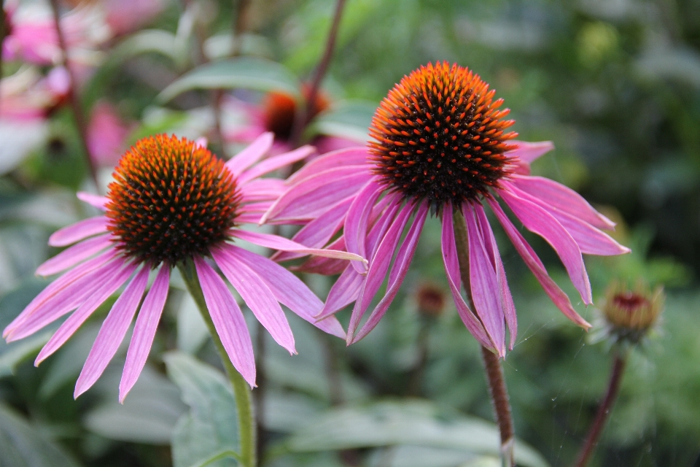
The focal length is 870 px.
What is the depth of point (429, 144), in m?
0.213
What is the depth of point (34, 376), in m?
0.350
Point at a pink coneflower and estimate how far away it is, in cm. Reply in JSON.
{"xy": [441, 176], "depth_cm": 20.8}
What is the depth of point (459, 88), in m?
0.217
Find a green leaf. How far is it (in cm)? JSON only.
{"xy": [236, 77], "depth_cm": 29.4}
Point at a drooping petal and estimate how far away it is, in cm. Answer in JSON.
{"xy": [484, 285], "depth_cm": 19.6}
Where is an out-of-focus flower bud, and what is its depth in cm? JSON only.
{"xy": [631, 311], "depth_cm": 24.3}
